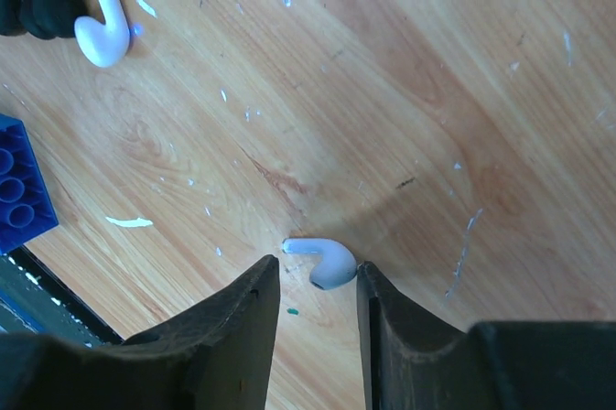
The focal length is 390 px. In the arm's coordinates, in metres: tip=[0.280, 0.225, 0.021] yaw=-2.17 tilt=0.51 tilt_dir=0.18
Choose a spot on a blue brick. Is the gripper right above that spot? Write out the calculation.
Blue brick: at (1, 210)
Where the gripper would land: (323, 256)
Error right in the image ≈ -0.171 m
Error up in the image ≈ -0.002 m
Image right, in the arm's axes = (cos(yaw), sin(yaw)) = (cos(-2.17), sin(-2.17)) = (-0.564, -0.826)
Image up, in the arm's axes = (-sin(yaw), cos(yaw)) = (0.826, -0.564)
Move = error right × image right + error up × image up = -0.171 × (-0.564, -0.826) + (-0.002) × (0.826, -0.564) = (0.095, 0.142) m
Target = tip + move = (0.280, 0.225) + (0.095, 0.142) = (0.375, 0.367) m
Length of the move = √(0.095² + 0.142²) = 0.171 m
Lined up (within 0.02 m)? 0.171 ≥ 0.02, so no
